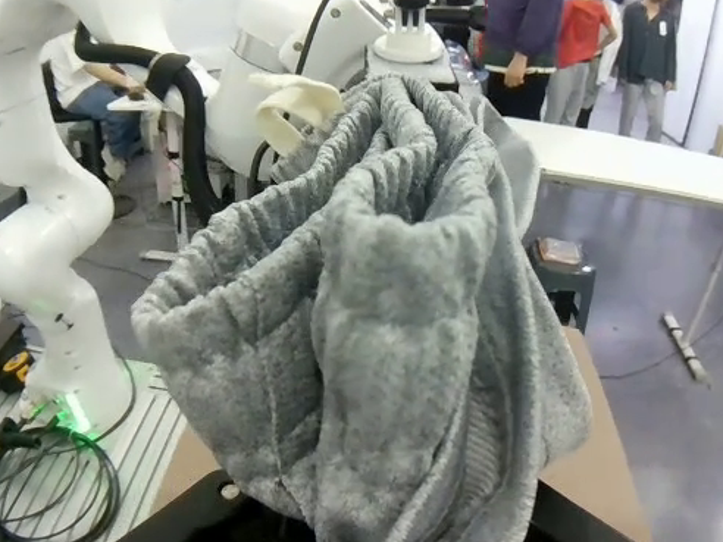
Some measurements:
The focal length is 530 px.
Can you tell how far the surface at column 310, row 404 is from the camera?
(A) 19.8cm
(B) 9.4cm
B
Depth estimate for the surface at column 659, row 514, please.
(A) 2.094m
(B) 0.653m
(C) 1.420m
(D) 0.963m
C
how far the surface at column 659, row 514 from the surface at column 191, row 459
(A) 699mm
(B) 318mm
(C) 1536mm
C
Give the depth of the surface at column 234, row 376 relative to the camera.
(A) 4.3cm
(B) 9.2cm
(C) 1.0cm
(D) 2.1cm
B
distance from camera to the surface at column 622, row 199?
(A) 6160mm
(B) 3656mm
B
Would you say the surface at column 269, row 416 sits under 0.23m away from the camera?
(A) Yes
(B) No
A
